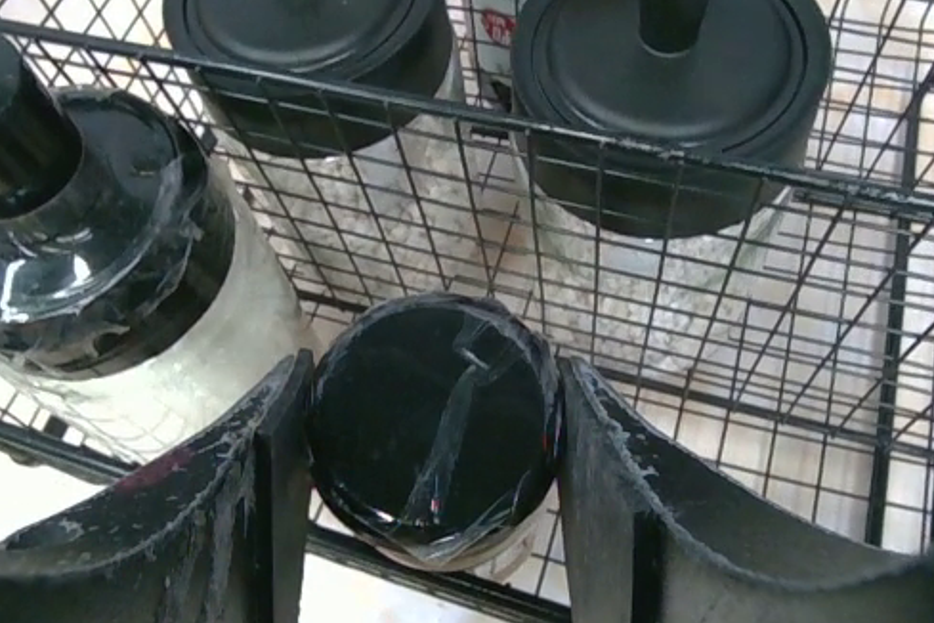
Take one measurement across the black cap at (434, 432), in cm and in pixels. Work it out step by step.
Physical span ≈ 4.1 cm
Opposite edges: (434, 293), (434, 568)
Apparent span = 568 - 293 = 275 px
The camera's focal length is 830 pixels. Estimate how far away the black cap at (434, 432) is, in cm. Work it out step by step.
Distance = focal length · physical span / apparent span = 830 · 4.1 / 275 = 12.4 cm
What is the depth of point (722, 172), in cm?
14.8
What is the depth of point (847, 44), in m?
0.33
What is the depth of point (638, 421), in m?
0.11
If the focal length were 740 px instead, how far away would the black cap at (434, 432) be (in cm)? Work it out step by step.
Distance = focal length · physical span / apparent span = 740 · 4.1 / 275 = 11.0 cm
